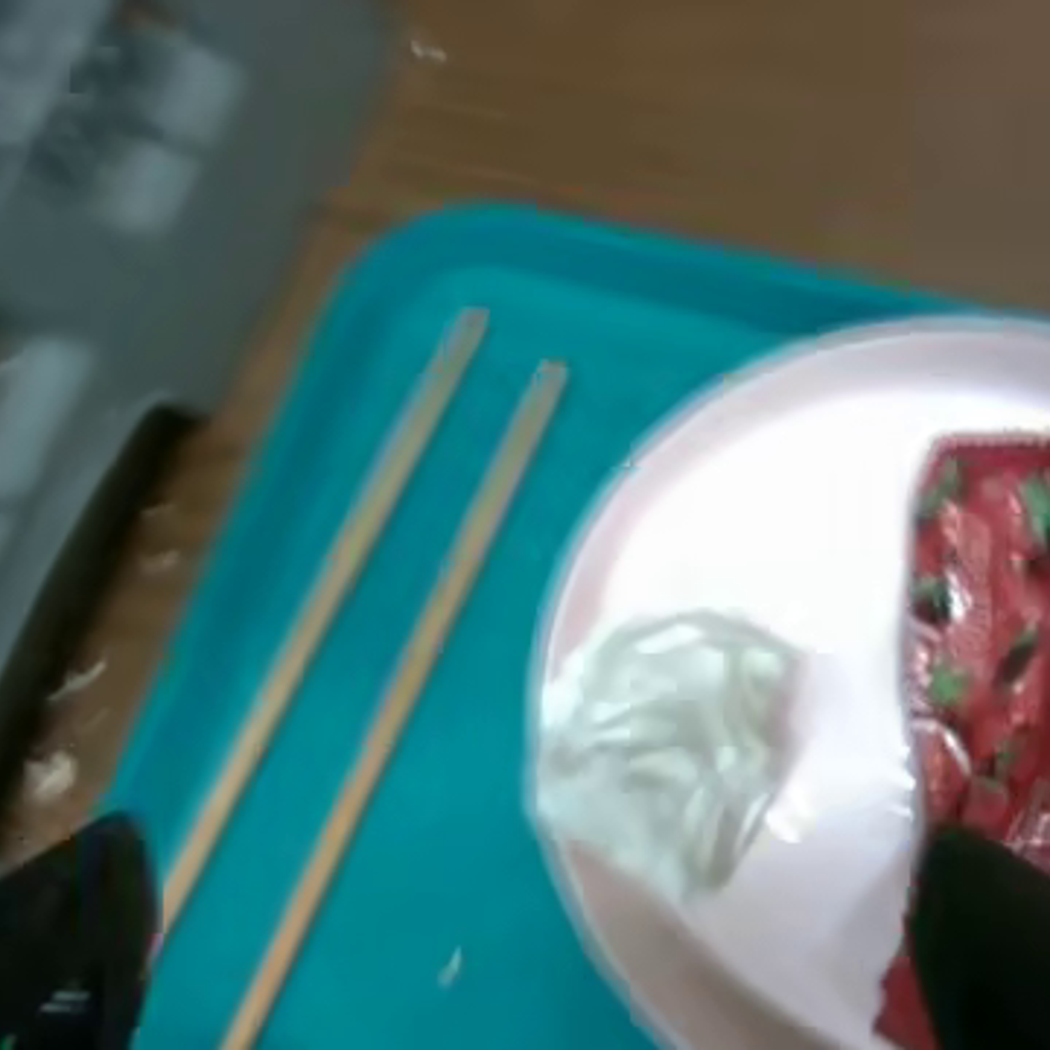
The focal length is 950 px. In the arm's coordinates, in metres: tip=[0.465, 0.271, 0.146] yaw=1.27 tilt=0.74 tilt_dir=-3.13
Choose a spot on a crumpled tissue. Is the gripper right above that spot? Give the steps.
Crumpled tissue: at (669, 742)
Where the gripper would land: (689, 819)
Gap right in the image ≈ -0.005 m
Gap up in the image ≈ 0.018 m
Image right, in the arm's axes = (cos(yaw), sin(yaw)) = (cos(1.27), sin(1.27)) = (0.296, 0.955)
Image up, in the arm's axes = (-sin(yaw), cos(yaw)) = (-0.955, 0.296)
Move = gap right × image right + gap up × image up = -0.005 × (0.296, 0.955) + 0.018 × (-0.955, 0.296) = (-0.019, 0.001) m
Target = tip + move = (0.465, 0.271) + (-0.019, 0.001) = (0.446, 0.272) m
Length of the move = √((-0.019)² + 0.001²) = 0.019 m
Lined up (within 0.02 m)? 0.019 < 0.02, so yes
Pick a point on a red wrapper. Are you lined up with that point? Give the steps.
Red wrapper: at (1036, 657)
Where the gripper would land: (689, 819)
Gap right in the image ≈ 0.078 m
Gap up in the image ≈ 0.036 m
Image right, in the arm's axes = (cos(yaw), sin(yaw)) = (cos(1.27), sin(1.27)) = (0.296, 0.955)
Image up, in the arm's axes = (-sin(yaw), cos(yaw)) = (-0.955, 0.296)
Move = gap right × image right + gap up × image up = 0.078 × (0.296, 0.955) + 0.036 × (-0.955, 0.296) = (-0.011, 0.085) m
Target = tip + move = (0.465, 0.271) + (-0.011, 0.085) = (0.454, 0.356) m
Length of the move = √((-0.011)² + 0.085²) = 0.086 m
Lined up (within 0.02 m)? 0.086 ≥ 0.02, so no
